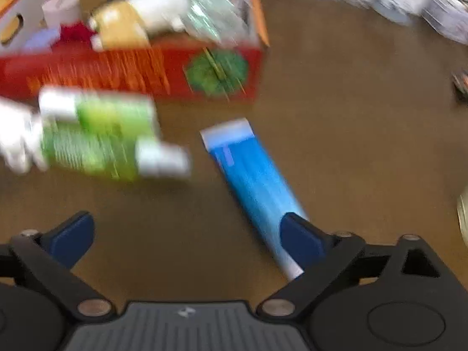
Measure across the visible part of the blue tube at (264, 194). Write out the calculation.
Physical size ~ 4.0 cm
Edges: (242, 208), (286, 181)
Size in the image = sqrt((286 - 242)**2 + (208 - 181)**2) = 52 px
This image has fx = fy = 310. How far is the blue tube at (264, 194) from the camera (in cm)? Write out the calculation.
Distance = focal length * physical size / size in the image = 310 * 4.0 / 52 = 23.8 cm
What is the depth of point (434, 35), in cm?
44.7
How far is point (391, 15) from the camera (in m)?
0.47
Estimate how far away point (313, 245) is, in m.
0.10
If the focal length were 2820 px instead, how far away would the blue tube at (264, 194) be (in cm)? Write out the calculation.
Distance = focal length * physical size / size in the image = 2820 * 4.0 / 52 = 216.9 cm
